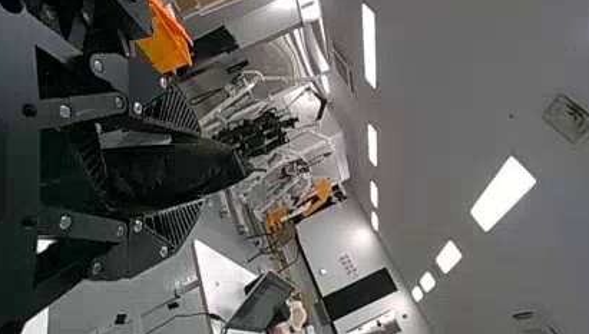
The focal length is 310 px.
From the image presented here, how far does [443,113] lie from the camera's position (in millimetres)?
3212

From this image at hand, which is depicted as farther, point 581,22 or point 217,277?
point 581,22

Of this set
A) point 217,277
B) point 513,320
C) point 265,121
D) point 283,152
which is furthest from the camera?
point 283,152

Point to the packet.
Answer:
(166, 172)

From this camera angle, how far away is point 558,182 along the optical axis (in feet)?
7.08

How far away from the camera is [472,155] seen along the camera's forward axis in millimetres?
3050

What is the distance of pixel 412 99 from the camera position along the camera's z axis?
375.4cm

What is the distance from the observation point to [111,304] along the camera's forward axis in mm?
1602

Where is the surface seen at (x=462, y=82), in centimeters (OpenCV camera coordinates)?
(147.3, -74.4, 268.4)

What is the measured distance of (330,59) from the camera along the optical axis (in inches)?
240.98

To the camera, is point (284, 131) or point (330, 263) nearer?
point (284, 131)

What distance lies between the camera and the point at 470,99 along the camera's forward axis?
105.35 inches

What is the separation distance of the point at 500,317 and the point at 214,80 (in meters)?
5.51

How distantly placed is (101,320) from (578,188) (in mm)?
2917

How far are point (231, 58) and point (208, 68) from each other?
430mm

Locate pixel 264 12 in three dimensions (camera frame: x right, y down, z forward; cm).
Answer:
(-53.3, -275.5, 549.8)

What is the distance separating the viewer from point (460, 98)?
2806mm

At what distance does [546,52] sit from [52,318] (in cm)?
282.2
